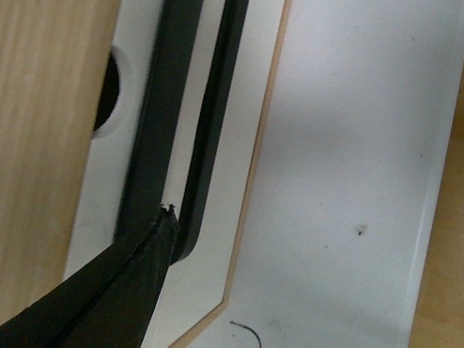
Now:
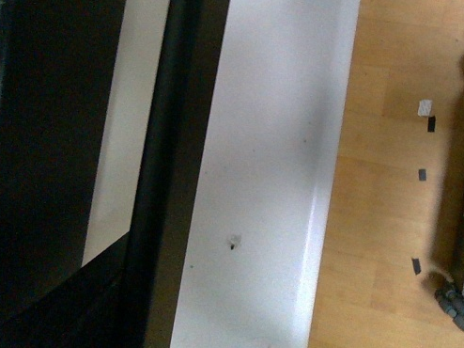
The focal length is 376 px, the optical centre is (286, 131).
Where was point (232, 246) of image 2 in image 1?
[359, 233]
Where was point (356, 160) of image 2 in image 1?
hidden
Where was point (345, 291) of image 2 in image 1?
hidden
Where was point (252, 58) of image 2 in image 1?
[381, 90]
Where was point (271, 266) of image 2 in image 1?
[391, 250]
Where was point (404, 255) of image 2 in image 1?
[457, 267]
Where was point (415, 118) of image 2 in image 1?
out of view
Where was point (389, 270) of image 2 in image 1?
[441, 281]
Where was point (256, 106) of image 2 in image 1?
[384, 127]
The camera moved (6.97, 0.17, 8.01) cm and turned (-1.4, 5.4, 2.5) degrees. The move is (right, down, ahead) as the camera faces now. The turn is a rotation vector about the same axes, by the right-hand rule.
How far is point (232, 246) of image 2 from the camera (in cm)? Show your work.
In image 1: (359, 233)
Lens distortion: small
Without the rotation = (359, 233) rotated by (1.4, -5.4, -2.5) degrees = (327, 219)
Parallax in x = 327 - 232 = 95 px
Pixels from centre = 327 - 286 = 41 px
Depth = (focal length * move right - pixels from centre * move ahead) / parallax = (376 * 6.97 - 41 * 8.01) / 95 = (2620.72 - 328.41) / 95 = 2292.31 / 95 = 24.1 cm
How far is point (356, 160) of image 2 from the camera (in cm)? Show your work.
In image 1: hidden, so can't triangulate
Estimated depth: about 97.5 cm
